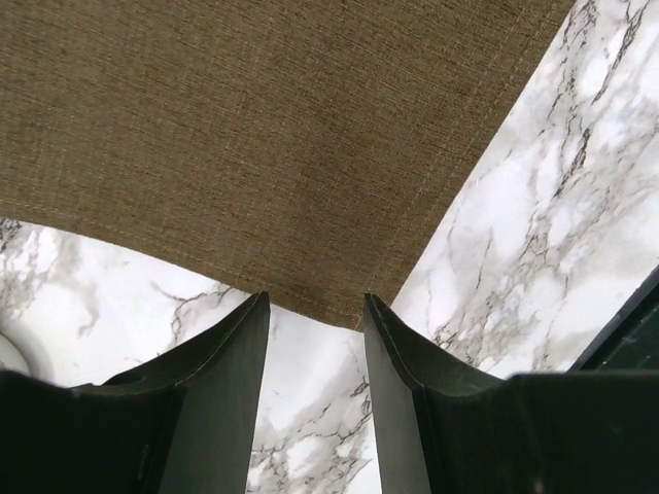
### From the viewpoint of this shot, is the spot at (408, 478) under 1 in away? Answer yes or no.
No

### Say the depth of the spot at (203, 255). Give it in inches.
About 7.6 in

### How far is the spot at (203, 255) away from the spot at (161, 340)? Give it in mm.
About 61 mm

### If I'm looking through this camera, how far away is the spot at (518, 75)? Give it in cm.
About 15.7 cm

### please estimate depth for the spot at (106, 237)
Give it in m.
About 0.189 m

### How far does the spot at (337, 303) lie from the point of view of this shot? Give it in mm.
About 204 mm

